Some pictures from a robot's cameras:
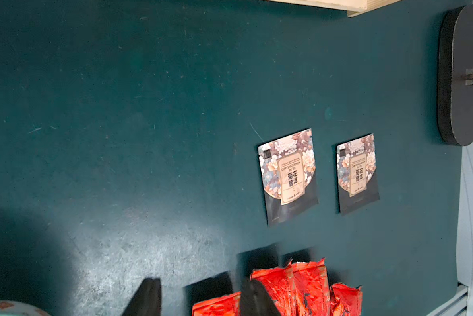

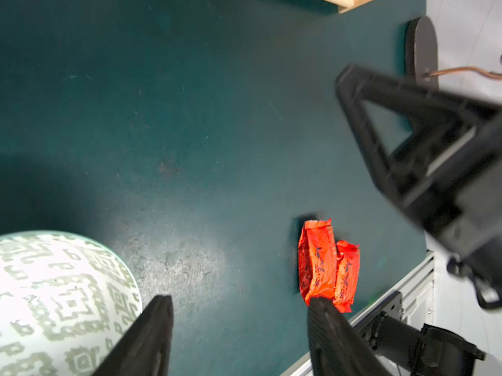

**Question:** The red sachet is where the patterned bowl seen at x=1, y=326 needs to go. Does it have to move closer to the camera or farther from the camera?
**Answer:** farther

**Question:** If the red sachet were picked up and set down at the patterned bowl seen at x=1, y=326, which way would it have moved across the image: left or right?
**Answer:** left

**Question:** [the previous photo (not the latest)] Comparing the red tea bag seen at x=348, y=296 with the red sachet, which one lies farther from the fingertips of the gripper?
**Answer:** the red tea bag

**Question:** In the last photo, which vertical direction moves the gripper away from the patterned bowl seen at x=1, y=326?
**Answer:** up

